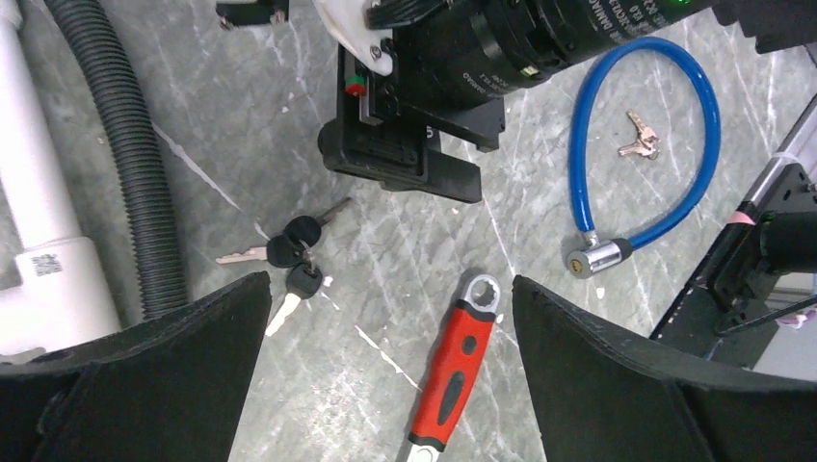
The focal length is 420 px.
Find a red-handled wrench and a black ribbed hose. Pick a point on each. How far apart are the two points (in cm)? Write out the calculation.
Red-handled wrench: at (461, 351), depth: about 30.8 cm
Black ribbed hose: at (145, 190), depth: about 23.9 cm
Gap in the image plane: about 22.2 cm
Depth gap = 30.8 - 23.9 = 6.9 cm
Total distance = sqrt(gap in the image plane^2 + depth gap^2) = sqrt(22.2^2 + 6.9^2) = 23.2 cm
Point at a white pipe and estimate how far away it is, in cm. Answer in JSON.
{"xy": [32, 180], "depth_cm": 21.4}
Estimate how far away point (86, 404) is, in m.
0.064
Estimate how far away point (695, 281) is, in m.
0.417
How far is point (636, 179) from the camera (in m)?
0.393
